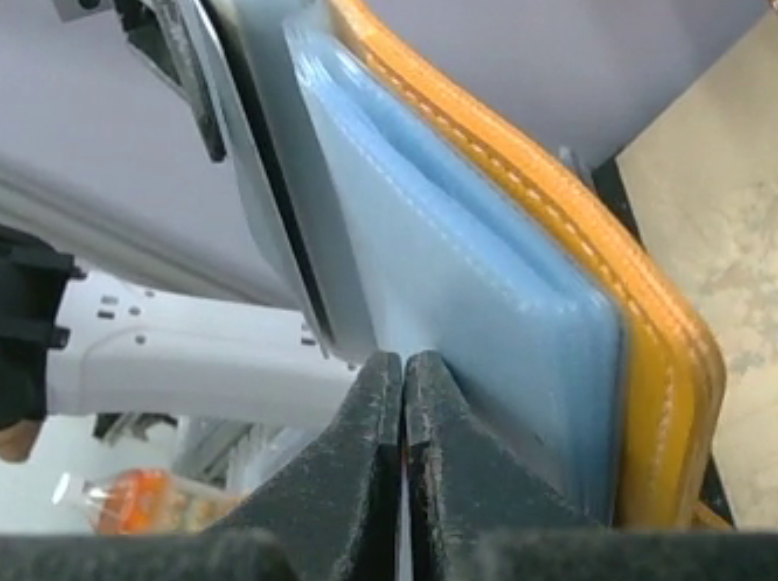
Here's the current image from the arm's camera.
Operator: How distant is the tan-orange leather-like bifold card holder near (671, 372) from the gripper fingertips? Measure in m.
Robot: 0.057 metres
